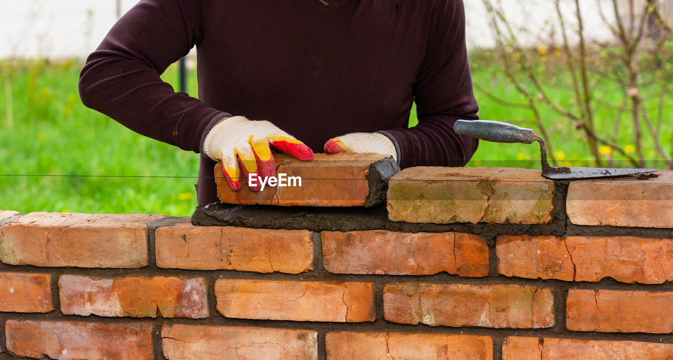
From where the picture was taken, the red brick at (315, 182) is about 138 cm away.
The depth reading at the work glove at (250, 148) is 138 cm.
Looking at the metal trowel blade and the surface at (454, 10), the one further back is the surface at (454, 10).
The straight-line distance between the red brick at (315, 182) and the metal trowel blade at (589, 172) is 41 cm.
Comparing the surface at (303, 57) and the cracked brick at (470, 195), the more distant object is the surface at (303, 57).
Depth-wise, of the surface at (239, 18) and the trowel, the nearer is the trowel.
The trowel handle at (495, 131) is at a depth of 132 cm.
